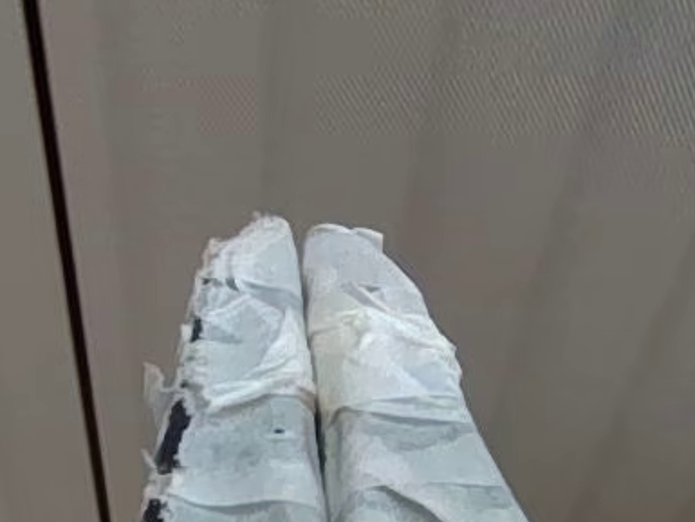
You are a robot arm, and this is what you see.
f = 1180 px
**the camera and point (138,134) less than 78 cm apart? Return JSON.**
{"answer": true}

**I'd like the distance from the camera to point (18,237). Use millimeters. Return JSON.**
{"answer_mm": 365}

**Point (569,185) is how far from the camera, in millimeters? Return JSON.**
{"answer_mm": 356}

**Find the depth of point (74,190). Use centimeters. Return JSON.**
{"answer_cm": 35.1}

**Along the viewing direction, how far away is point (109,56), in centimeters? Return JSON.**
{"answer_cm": 31.6}

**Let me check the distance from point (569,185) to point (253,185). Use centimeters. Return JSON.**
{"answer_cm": 9.3}

